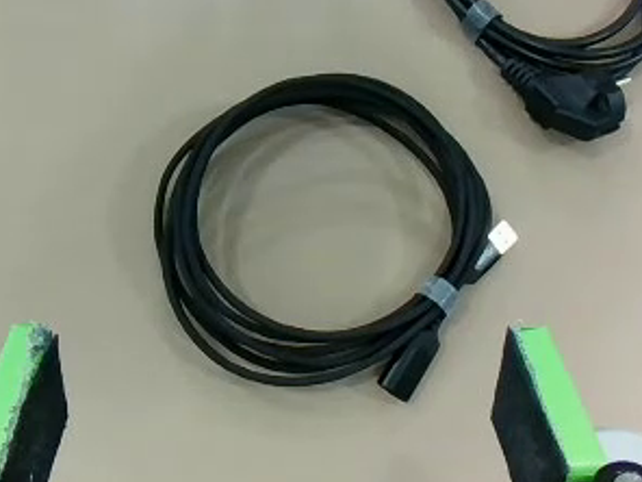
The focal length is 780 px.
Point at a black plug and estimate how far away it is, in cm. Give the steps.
Location: (582, 107)
Opposite edges: (555, 131), (566, 73)
Size in the image = sqrt((566 - 555)^2 + (131 - 73)^2) = 59 px
Real size ≈ 3.0 cm
Depth = focal length * real size / size in the image = 780 * 3.0 / 59 = 39.7 cm
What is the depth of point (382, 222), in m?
0.374
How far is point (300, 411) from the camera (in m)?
0.336
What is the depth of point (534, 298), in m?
0.360
